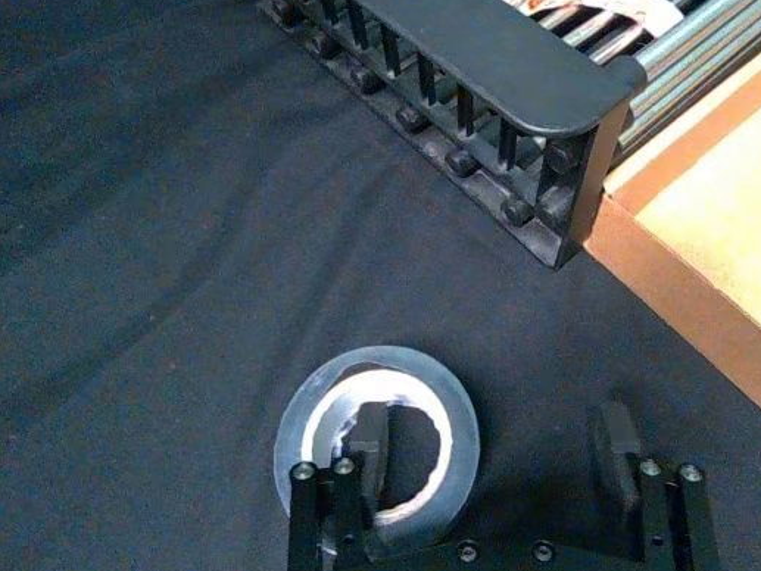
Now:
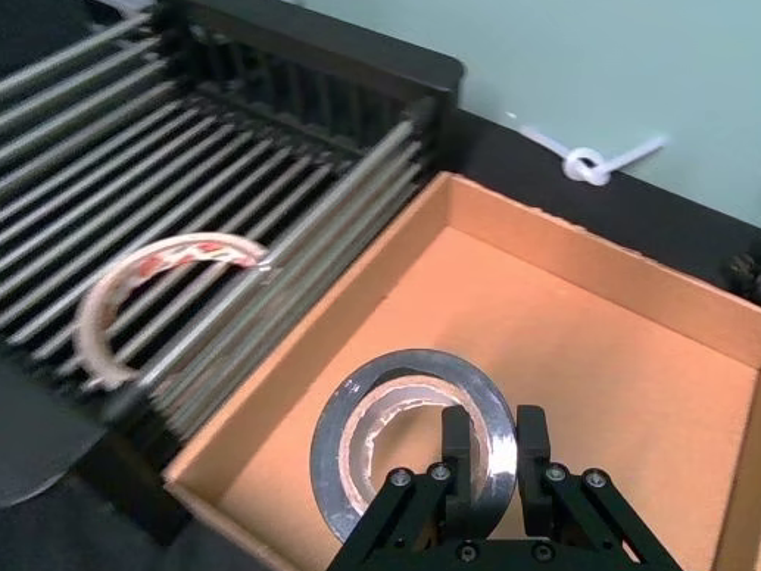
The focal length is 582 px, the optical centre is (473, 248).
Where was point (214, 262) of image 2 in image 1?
[600, 11]
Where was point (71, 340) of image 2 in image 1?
hidden
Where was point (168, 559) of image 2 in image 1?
[556, 280]
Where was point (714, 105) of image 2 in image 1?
out of view
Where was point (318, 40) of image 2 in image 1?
out of view
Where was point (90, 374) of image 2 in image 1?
hidden
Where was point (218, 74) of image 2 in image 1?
out of view
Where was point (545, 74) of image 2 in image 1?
out of view
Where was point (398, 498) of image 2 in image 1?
on the gripper
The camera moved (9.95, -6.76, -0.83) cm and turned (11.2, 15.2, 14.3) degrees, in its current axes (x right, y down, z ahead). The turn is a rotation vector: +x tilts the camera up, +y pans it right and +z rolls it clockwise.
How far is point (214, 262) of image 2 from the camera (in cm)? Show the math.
Same point in image 1: (600, 11)
Lens distortion: small
With the camera's turn undone = (600, 11) rotated by (-11.2, -15.2, -14.3) degrees = (398, 133)
Disparity in x = 398 - 214 = 184 px
Pixels from centre = 398 - 473 = -75 px
Depth = (focal length × move right - pixels from centre × move ahead) / disparity = (582 × 9.95 - (-75) × (-0.83)) / 184 = (5790.9 - 62.25) / 184 = 5728.65 / 184 = 31.1 cm
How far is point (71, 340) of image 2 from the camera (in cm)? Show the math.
Same point in image 1: hidden, so can't triangulate
Depth by eye ≈ 27.6 cm
